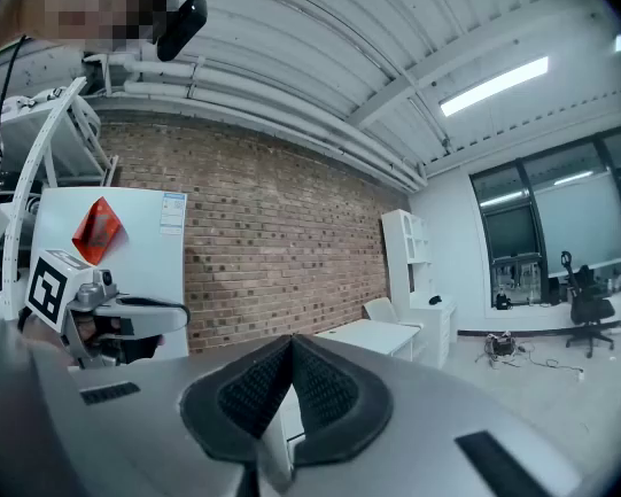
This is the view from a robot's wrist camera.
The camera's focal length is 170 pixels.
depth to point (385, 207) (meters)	2.46
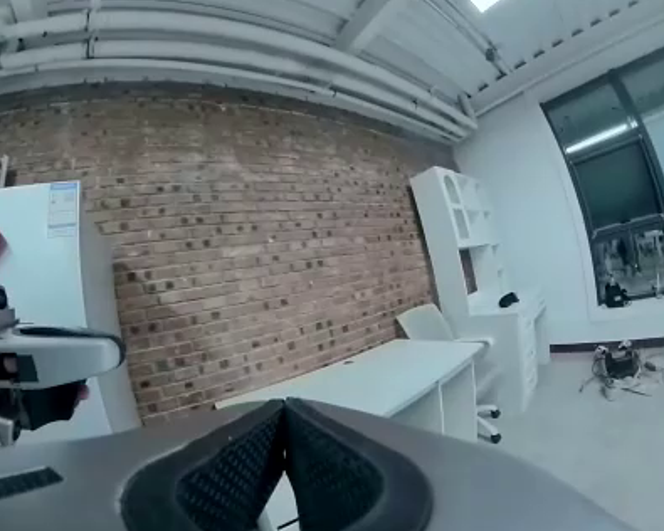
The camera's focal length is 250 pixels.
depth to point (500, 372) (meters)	1.52
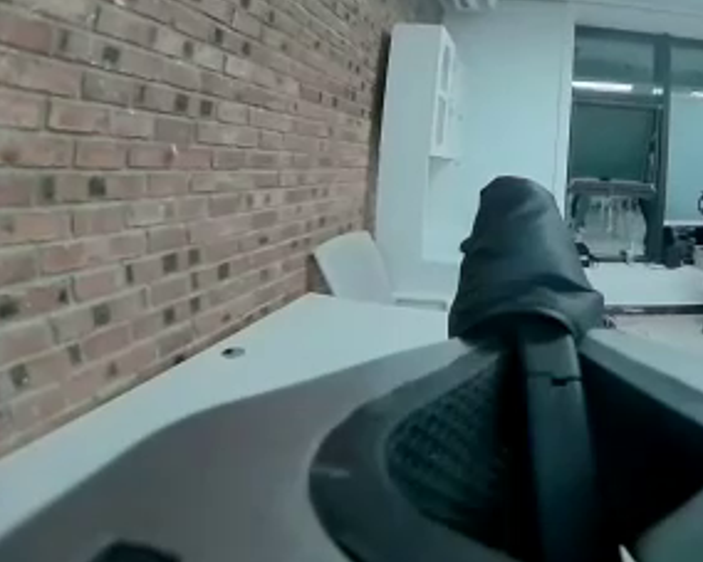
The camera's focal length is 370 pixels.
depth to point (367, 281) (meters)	1.75
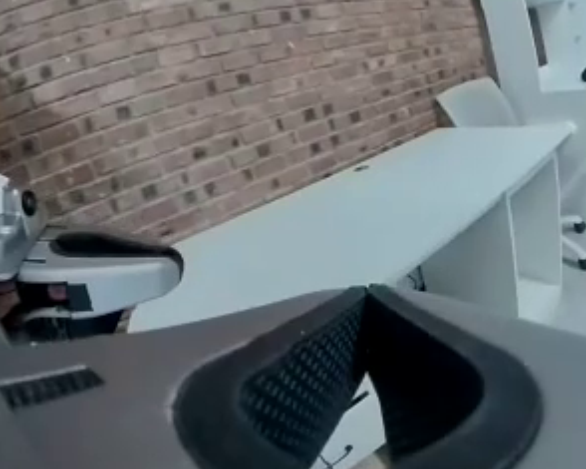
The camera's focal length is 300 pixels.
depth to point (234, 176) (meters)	0.96
